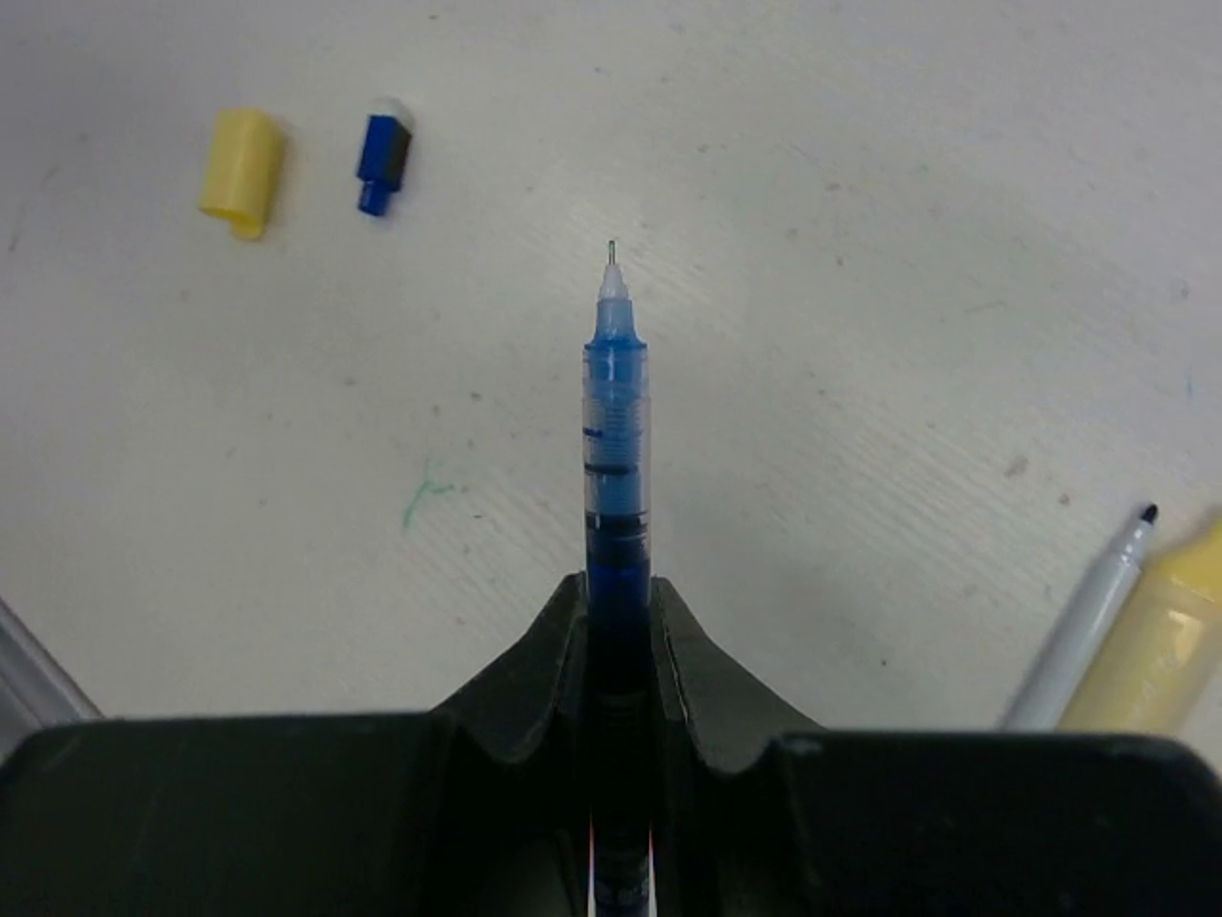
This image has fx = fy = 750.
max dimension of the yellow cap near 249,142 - 4.3cm.
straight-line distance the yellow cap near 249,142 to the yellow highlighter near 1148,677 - 33.5cm.
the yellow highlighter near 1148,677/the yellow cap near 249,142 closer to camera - The yellow highlighter.
